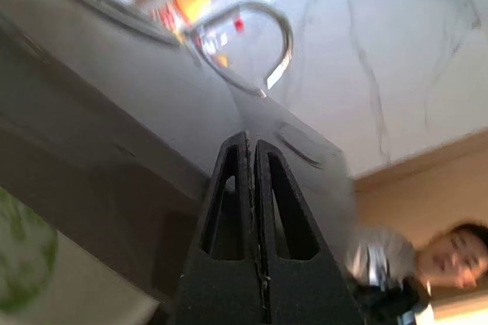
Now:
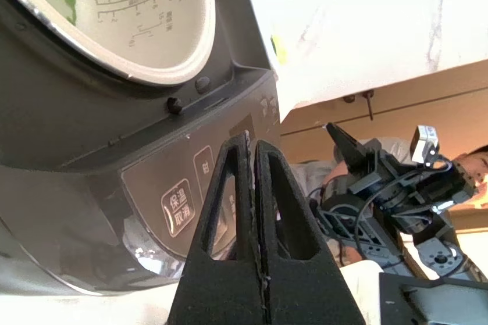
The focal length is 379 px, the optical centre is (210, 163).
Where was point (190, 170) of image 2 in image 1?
out of view
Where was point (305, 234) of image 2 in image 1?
on the gripper
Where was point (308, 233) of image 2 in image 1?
on the gripper
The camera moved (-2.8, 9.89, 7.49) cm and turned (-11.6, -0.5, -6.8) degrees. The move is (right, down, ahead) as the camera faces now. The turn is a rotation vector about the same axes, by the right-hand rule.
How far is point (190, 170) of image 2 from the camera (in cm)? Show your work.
In image 1: out of view, so can't triangulate
Depth ≈ 22.3 cm
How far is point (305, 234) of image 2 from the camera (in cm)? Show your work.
In image 1: it moves with the camera, so can't triangulate
Depth ≈ 9.3 cm
